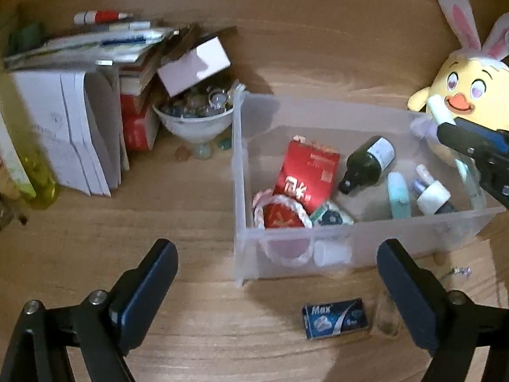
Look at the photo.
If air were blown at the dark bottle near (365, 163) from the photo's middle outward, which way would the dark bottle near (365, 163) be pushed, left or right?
right
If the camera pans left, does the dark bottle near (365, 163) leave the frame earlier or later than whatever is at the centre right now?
earlier
